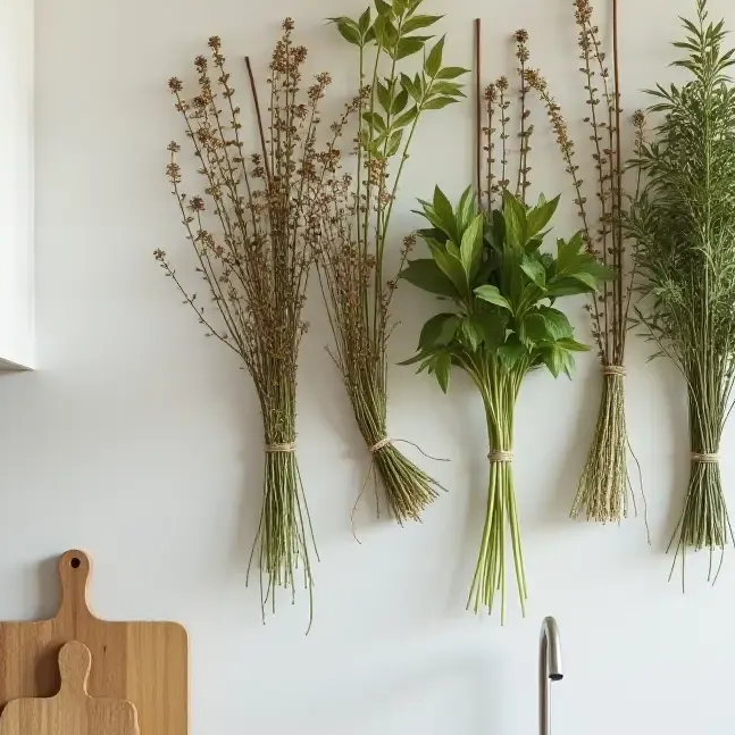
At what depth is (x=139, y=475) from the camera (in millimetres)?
2583

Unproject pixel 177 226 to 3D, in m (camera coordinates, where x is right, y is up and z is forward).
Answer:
(-0.36, 0.26, 2.62)

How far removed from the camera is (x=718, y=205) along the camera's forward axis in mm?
2455

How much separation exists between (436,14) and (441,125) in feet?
0.69

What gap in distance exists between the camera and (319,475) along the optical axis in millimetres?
2560

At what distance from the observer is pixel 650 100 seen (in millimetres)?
2585

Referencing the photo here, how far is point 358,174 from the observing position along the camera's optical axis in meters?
2.56

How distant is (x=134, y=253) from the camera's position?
8.59 ft

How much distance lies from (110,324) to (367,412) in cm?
52

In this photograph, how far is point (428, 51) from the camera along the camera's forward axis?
261cm

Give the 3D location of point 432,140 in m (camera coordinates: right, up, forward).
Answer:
(0.12, 0.43, 2.61)

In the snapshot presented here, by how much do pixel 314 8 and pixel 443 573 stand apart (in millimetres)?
1096

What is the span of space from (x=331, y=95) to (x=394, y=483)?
2.44ft

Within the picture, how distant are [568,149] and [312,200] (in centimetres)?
49

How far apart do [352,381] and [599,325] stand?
1.55 feet

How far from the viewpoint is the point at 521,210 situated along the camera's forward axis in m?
2.46

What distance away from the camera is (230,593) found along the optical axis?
2551 mm

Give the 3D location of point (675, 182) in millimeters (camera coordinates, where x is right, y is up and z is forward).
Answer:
(565, 339, 2493)
